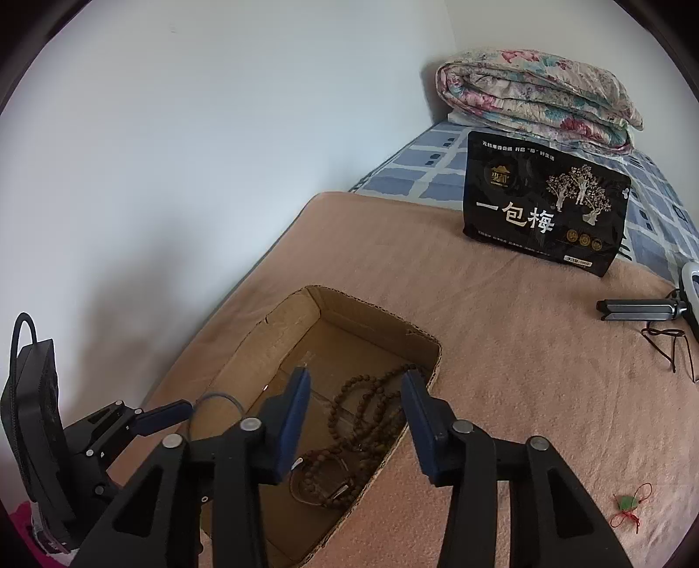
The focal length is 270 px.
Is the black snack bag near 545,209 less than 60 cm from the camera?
Yes
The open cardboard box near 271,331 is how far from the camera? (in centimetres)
28.3
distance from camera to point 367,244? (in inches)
15.9
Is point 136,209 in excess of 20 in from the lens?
No
